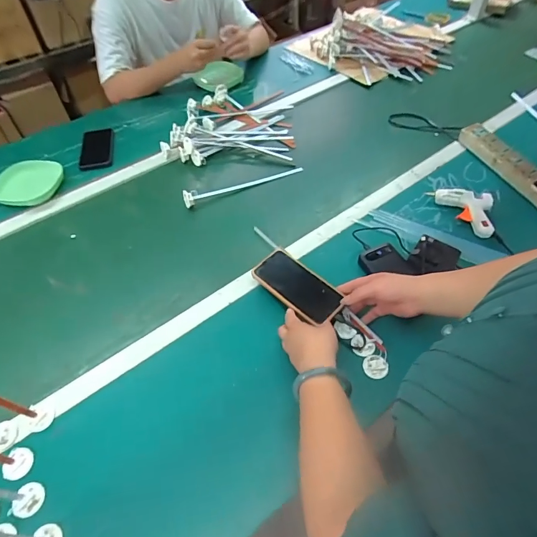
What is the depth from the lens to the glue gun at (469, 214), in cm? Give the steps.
Edges: (436, 190), (492, 235)
Actual size across the line of sight ≈ 14.8 cm
Size in the image = √((492 − 436)² + (235 − 190)²) = 72 px
Focal length ≈ 380 px
Distance = focal length × actual size / size in the image = 380 × 14.8 / 72 = 78.1 cm
